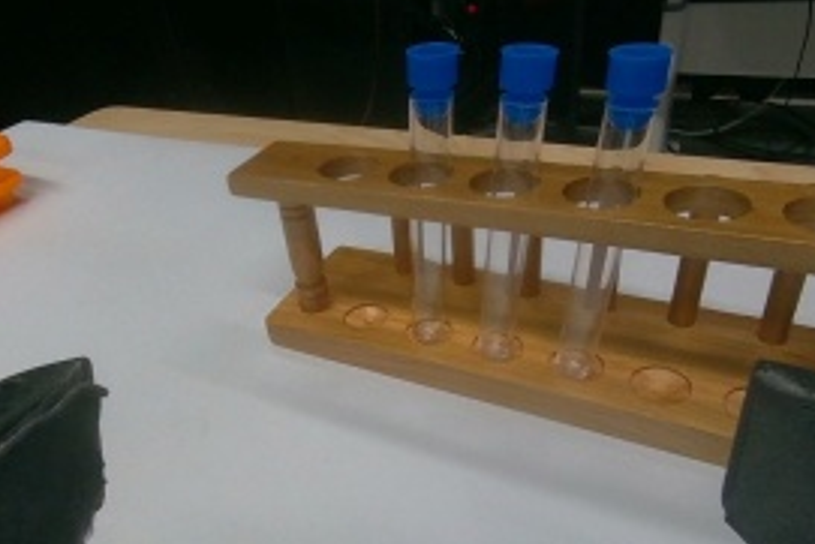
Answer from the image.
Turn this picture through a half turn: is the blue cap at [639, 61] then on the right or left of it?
left

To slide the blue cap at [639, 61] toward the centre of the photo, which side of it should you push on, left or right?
right

